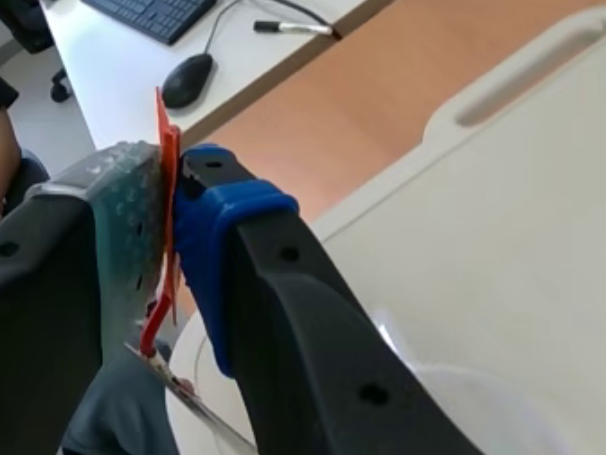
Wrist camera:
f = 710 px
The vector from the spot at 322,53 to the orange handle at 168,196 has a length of 783 mm.
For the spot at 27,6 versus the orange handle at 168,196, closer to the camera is the orange handle at 168,196.
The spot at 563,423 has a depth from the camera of 291 mm.
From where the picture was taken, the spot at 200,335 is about 390 mm away.
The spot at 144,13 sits 1125 mm from the camera.
